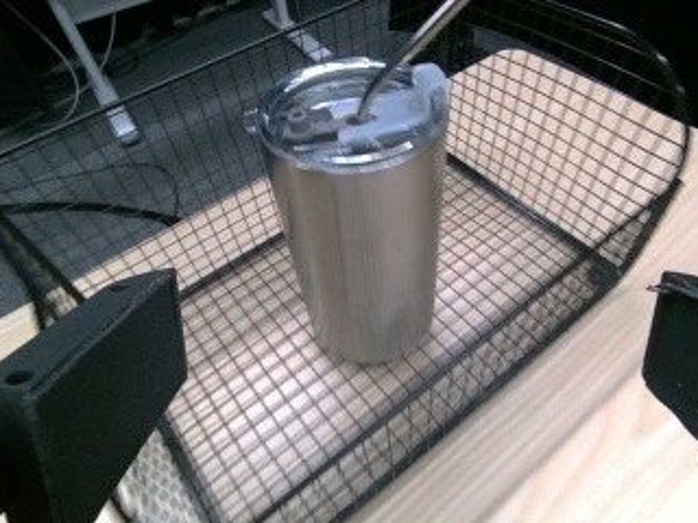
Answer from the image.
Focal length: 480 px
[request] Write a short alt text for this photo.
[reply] Steel tumbler in a black wire basket
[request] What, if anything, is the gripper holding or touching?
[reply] Nothing; its fingers are open.
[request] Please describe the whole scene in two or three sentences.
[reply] A stainless steel tumbler with a clear lid and a metal straw stands in a black wire basket on a light wood surface. Two black gripper fingers reach in from the left and right edges. A dark floor, a cable and pale furniture legs are visible in the background.
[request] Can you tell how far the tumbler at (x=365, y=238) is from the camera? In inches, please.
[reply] About 9 in
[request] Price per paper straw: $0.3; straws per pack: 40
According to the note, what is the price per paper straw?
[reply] $0.3
